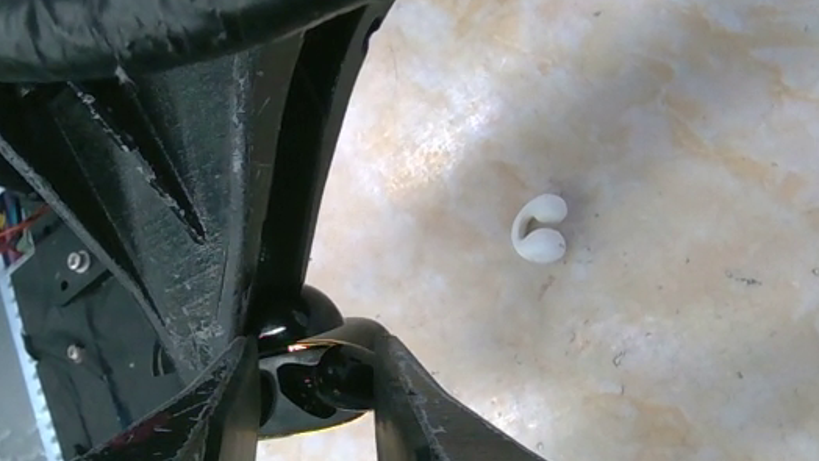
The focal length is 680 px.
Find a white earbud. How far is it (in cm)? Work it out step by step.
Location: (540, 244)
Endpoints: (537, 263), (540, 196)
Size in pixels = √((540 − 537)² + (263 − 196)²) = 67 px
True size ≈ 2.7 cm
Depth = focal length × true size ÷ size in pixels = 680 × 2.7 ÷ 67 = 27.4 cm
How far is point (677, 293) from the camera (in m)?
0.251
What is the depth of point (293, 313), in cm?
15.2
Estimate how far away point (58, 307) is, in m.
0.410
